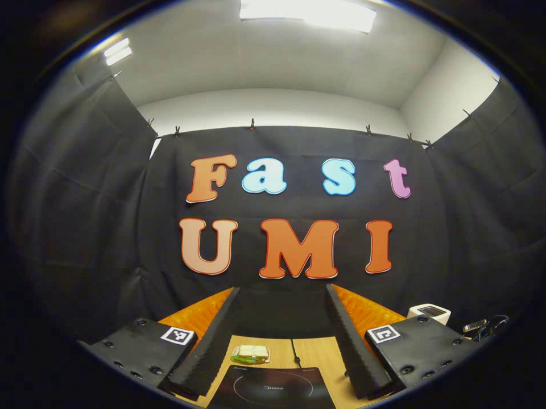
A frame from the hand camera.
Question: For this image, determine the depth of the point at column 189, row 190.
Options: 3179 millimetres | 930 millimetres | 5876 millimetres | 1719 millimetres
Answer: 930 millimetres

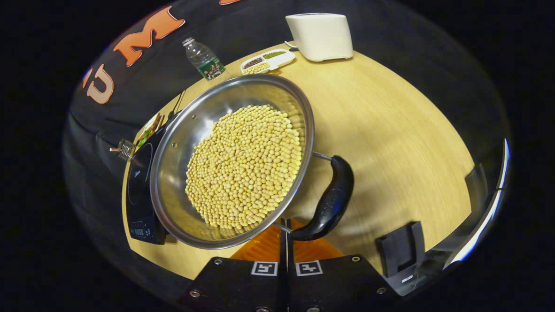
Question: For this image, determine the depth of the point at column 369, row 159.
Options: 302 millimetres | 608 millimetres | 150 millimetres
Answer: 150 millimetres

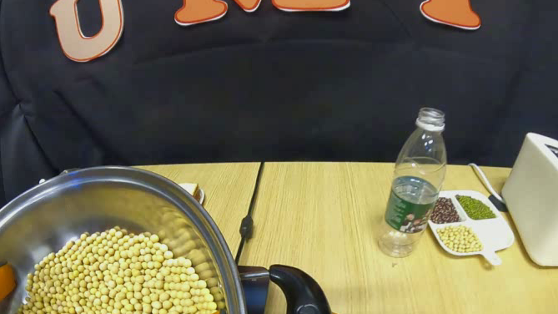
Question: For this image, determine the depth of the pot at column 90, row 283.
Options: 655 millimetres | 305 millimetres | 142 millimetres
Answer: 142 millimetres

